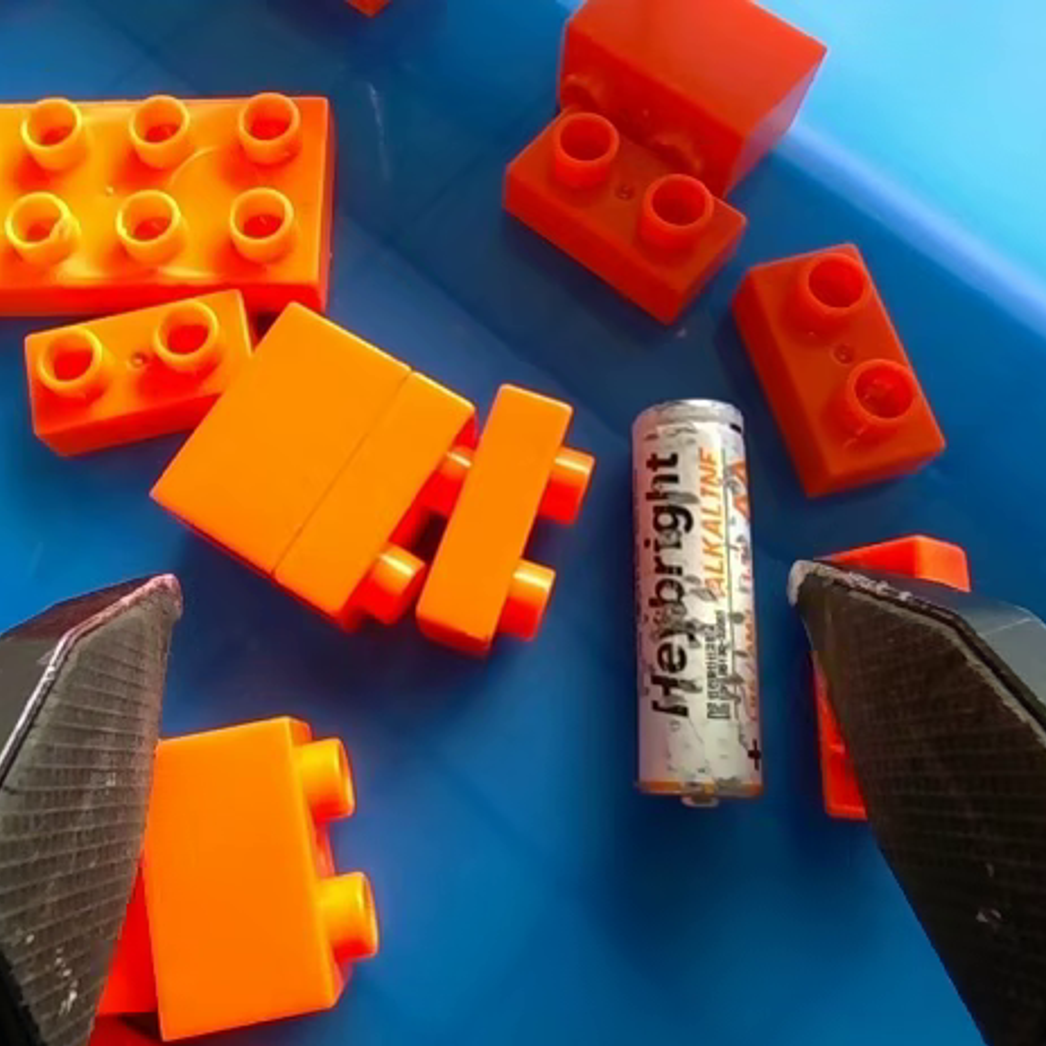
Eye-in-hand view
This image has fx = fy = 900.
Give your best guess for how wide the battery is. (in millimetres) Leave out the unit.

13

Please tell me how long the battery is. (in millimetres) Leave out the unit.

49

